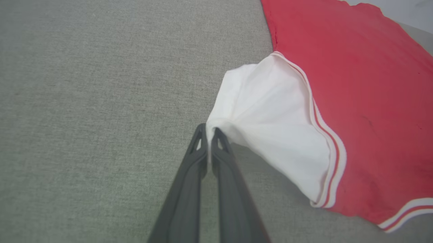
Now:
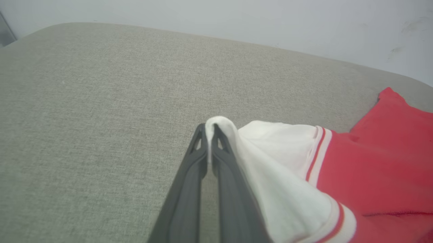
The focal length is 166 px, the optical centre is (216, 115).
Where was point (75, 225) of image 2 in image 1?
[138, 132]
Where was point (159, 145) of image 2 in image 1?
[200, 71]
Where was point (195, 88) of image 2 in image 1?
[225, 23]
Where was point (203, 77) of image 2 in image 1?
[232, 13]
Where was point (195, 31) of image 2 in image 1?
out of view
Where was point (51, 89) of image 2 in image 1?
[84, 22]
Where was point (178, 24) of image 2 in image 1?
out of view
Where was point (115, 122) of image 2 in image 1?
[155, 50]
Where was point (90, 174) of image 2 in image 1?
[142, 93]
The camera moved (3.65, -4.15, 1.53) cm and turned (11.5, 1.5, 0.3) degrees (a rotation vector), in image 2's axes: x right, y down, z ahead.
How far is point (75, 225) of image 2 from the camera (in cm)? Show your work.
In image 1: (138, 132)
Lens distortion: too large to triangulate
Depth by eye ≈ 11.8 cm
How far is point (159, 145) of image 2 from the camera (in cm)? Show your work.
In image 1: (200, 71)
Lens distortion: small
With the camera's turn undone = (200, 71) rotated by (-11.5, -1.5, -0.3) degrees = (196, 105)
Disparity in y = 105 − 145 = -40 px
Pixels from centre = 105 − 115 = -10 px
Depth = (focal length × move down − pixels from centre × move ahead) / disparity = (166 × (-4.15) − (-10) × 1.53) / (-40) = (-688.9 − (-15.3)) / (-40) = -673.6 / (-40) = 16.8 cm
